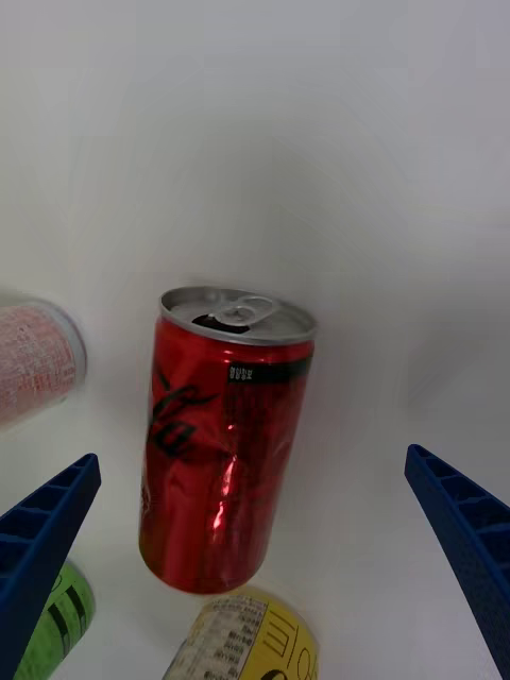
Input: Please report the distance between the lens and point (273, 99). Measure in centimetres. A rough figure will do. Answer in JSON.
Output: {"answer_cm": 14}
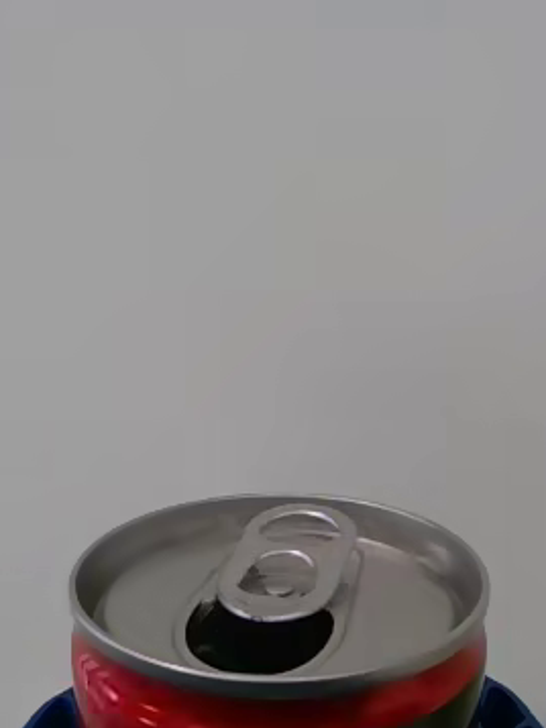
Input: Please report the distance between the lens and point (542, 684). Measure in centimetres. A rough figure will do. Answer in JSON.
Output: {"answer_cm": 34}
